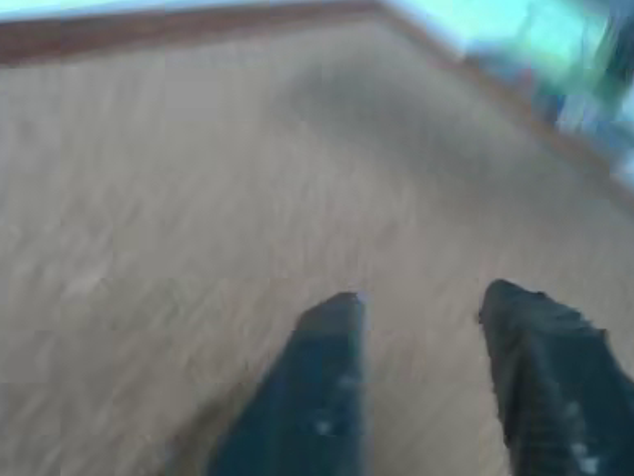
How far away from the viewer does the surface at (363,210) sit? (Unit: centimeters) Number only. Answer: 17.1
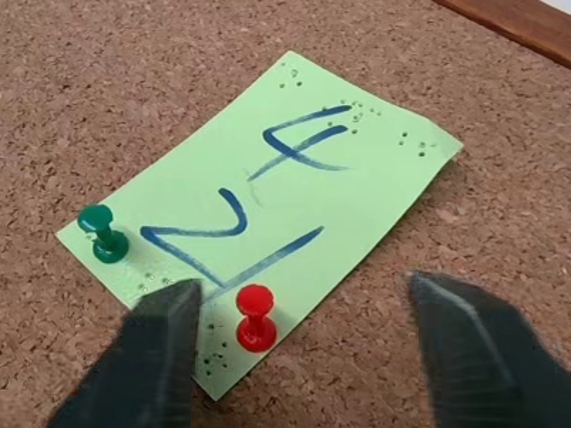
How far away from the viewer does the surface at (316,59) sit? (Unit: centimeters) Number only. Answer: 15.4
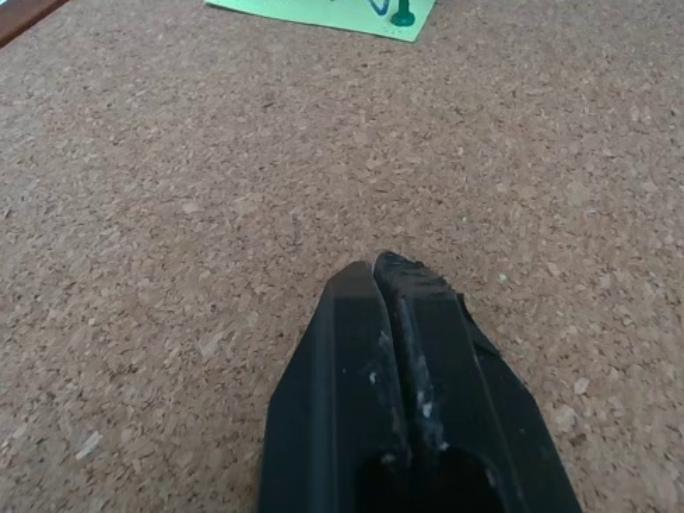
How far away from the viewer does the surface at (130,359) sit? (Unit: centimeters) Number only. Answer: 9.9
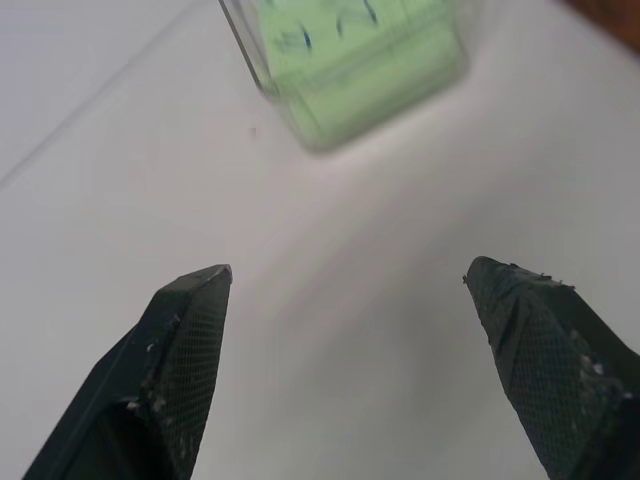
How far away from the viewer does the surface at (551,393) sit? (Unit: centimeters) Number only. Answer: 6.8
